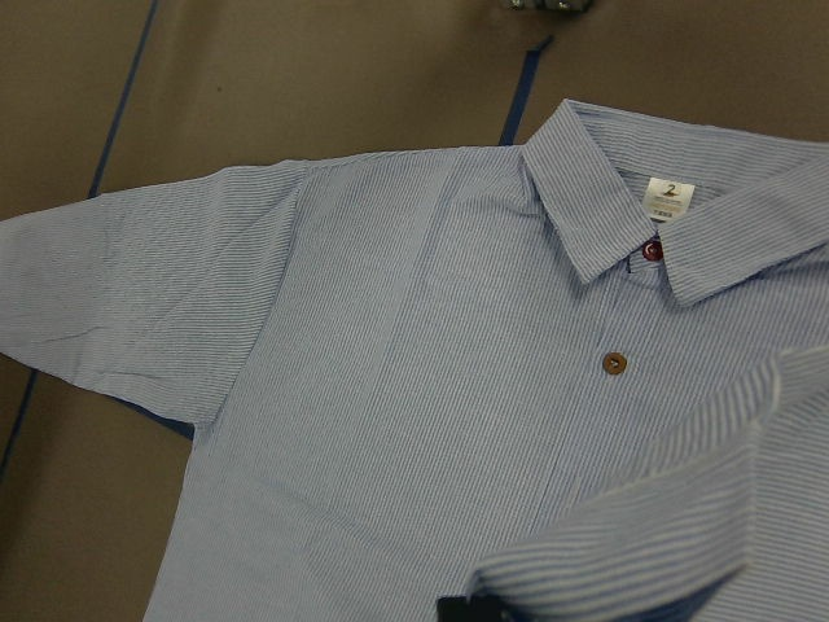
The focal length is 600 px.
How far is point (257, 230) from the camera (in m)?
0.479
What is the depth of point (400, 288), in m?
0.412
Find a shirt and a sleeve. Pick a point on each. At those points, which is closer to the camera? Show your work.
Shirt: pixel (381, 333), depth ≈ 41.0 cm
Sleeve: pixel (139, 292), depth ≈ 52.2 cm
Comparison: 41.0 < 52.2
Answer: shirt
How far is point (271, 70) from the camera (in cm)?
50.1
